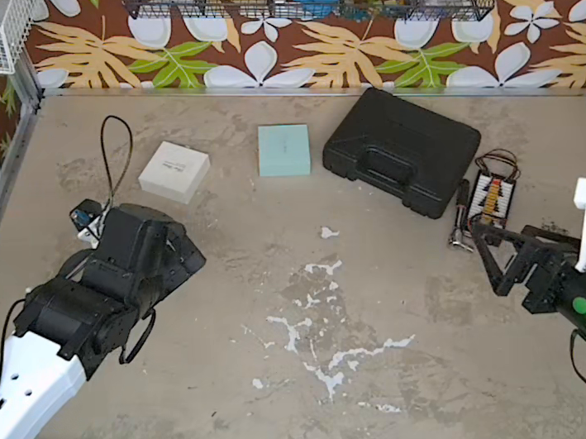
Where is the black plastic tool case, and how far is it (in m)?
(421, 155), 1.064 m
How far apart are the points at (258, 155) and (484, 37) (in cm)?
49.9
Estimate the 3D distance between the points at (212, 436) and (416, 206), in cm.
48.3
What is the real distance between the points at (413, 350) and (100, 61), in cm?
80.3
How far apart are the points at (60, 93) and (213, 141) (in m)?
0.36
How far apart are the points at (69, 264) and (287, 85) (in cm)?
74.9
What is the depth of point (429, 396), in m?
0.86
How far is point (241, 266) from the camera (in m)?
0.99
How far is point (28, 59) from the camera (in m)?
1.21
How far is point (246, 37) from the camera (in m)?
1.17
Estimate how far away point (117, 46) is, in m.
1.19
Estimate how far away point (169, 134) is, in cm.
116.5
